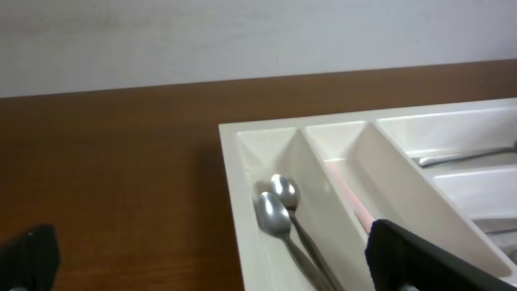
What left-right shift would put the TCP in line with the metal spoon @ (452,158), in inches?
11.0 in right

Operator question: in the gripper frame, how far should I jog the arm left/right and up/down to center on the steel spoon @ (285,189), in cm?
7.0 cm right, 13.0 cm down

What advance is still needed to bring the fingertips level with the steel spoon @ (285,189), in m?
0.192 m

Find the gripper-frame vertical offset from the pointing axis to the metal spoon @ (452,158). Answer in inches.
5.2 in down

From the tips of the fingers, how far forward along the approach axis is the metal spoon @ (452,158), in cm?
25.5 cm

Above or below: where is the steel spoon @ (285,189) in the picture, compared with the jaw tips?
above

